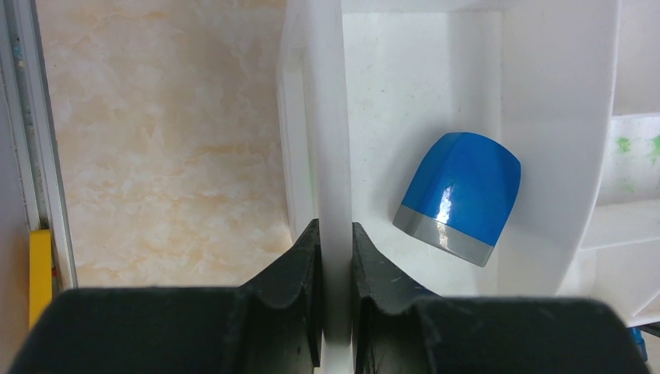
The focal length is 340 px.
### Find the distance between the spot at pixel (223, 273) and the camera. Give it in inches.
About 14.0 inches.

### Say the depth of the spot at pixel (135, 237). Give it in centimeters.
Around 33.3 centimeters.

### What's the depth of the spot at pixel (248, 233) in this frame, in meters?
Approximately 0.354 meters.

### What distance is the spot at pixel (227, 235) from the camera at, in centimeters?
Its depth is about 35.0 centimeters.

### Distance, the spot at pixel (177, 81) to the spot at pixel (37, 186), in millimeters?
They're about 191 millimeters apart.

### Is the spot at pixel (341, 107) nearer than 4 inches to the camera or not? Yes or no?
Yes

